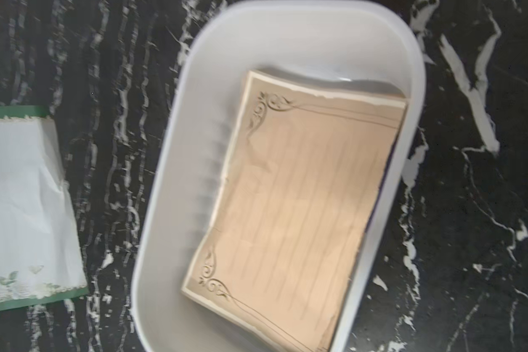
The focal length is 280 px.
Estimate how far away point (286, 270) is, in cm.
21.8
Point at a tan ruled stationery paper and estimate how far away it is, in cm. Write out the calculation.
Position in the image: (269, 274)
Opposite edges: (251, 331), (327, 89)
Span in the image = sqrt((327 - 251)^2 + (331 - 89)^2) = 254 px
Physical span ≈ 18.7 cm
Distance from the camera = focal length * physical span / span in the image = 280 * 18.7 / 254 = 20.6 cm
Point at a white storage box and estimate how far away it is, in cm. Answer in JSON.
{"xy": [333, 39], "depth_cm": 19.2}
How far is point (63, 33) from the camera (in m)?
0.40
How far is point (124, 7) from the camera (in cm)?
34.3
